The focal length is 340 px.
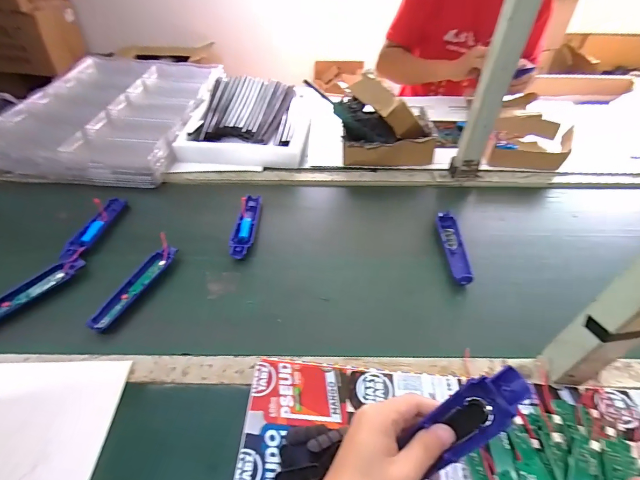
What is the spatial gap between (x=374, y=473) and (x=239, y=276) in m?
0.375

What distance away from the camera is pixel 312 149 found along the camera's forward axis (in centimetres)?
87.3

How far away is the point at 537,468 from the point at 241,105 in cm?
91.9

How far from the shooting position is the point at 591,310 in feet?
1.209

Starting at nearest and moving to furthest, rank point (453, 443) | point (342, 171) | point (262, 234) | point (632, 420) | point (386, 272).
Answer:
point (453, 443) → point (632, 420) → point (386, 272) → point (262, 234) → point (342, 171)

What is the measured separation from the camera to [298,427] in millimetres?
384

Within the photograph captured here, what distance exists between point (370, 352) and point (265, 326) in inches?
6.64

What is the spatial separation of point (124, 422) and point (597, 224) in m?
0.838

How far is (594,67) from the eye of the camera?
2045 millimetres

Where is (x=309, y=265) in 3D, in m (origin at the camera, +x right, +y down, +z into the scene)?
(-0.018, 0.042, 0.575)

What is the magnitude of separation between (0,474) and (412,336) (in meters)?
0.529

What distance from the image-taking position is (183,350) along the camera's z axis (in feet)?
1.667

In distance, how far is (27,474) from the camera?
1.208 feet

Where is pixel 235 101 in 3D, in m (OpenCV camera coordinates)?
(-0.227, -0.371, 0.919)

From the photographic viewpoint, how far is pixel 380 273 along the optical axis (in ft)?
1.907

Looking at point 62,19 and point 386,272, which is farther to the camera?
point 62,19

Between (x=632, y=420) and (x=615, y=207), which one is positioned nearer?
(x=632, y=420)

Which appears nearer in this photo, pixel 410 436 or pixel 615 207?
pixel 410 436

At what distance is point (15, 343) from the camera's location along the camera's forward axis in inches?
20.69

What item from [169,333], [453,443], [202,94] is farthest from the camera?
[202,94]

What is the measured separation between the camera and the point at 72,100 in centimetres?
97.0

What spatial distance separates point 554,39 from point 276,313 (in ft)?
7.320

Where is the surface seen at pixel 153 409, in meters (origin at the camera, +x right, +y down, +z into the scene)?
(-0.204, 0.208, 0.419)
